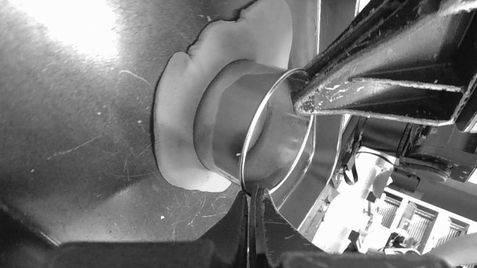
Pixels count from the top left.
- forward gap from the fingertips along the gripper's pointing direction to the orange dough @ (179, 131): 14 mm.
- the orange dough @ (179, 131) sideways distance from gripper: 34 mm left.
